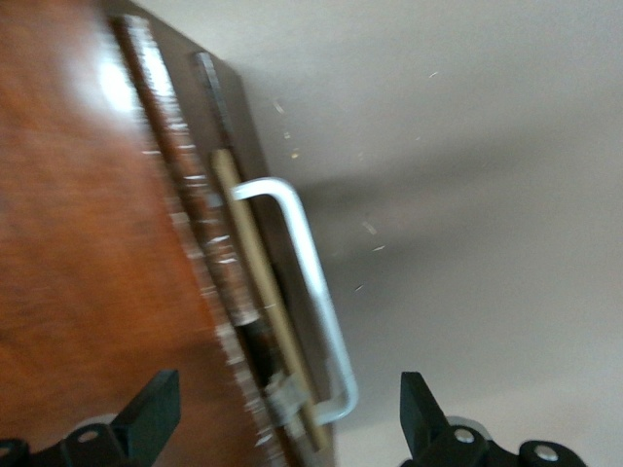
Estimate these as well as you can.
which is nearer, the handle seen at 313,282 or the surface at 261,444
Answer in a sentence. In the depth comparison of the handle seen at 313,282 and the surface at 261,444, the closer one is the surface at 261,444.
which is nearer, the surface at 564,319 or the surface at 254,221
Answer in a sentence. In the depth comparison of the surface at 564,319 and the surface at 254,221, the closer one is the surface at 254,221.
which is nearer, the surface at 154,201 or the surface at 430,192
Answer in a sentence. In the depth comparison of the surface at 154,201 and the surface at 430,192, the closer one is the surface at 154,201.
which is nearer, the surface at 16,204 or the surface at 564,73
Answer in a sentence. In the depth comparison of the surface at 16,204 and the surface at 564,73, the closer one is the surface at 16,204.
